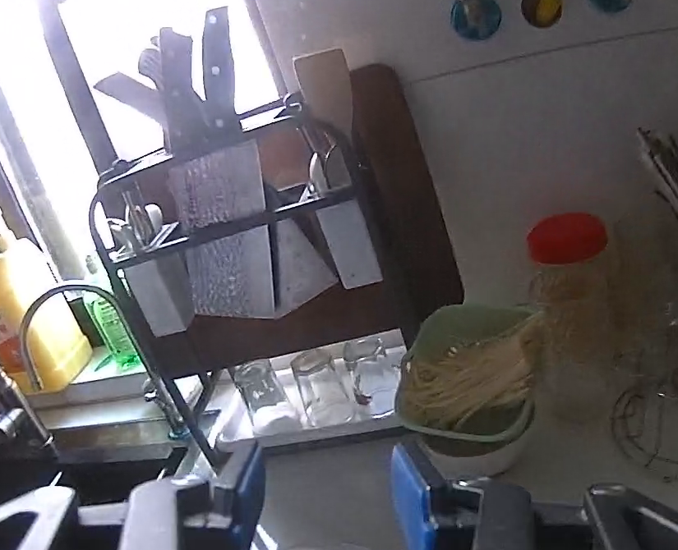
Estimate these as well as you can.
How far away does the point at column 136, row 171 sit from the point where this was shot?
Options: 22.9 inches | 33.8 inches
22.9 inches
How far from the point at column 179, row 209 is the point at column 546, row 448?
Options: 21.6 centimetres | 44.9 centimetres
44.9 centimetres
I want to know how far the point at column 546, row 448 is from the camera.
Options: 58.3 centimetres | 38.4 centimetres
58.3 centimetres
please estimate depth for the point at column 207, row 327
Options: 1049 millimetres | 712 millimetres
712 millimetres
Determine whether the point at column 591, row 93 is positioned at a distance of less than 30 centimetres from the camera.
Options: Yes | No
No
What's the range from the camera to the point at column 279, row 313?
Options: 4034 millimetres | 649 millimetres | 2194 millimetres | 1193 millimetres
649 millimetres
